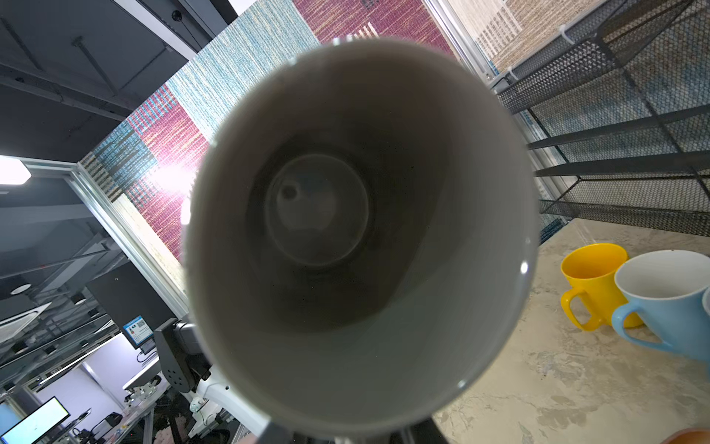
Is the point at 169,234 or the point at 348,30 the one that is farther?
the point at 169,234

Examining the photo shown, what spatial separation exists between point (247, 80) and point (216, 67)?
3.38 inches

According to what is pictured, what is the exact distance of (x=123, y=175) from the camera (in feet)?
2.285

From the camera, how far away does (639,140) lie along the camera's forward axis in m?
0.461

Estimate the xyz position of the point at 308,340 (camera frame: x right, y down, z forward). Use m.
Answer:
(-0.013, 0.035, 0.076)

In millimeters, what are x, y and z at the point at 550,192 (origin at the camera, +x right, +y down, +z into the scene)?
(558, -70, 698)

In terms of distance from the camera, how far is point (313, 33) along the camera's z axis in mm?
666

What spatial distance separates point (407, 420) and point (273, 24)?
2.722 feet

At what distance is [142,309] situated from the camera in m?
0.763

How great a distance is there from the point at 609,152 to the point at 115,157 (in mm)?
1204

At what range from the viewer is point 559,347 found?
0.419 m

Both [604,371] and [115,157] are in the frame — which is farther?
[115,157]

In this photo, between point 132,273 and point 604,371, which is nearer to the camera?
point 604,371

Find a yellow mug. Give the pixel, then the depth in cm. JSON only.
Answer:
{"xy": [592, 280], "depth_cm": 36.3}

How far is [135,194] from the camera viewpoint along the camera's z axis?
70.2 centimetres

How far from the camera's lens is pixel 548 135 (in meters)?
0.587

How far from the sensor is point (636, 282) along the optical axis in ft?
1.102

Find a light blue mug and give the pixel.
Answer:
[668,300]

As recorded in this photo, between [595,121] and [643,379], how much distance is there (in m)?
0.443
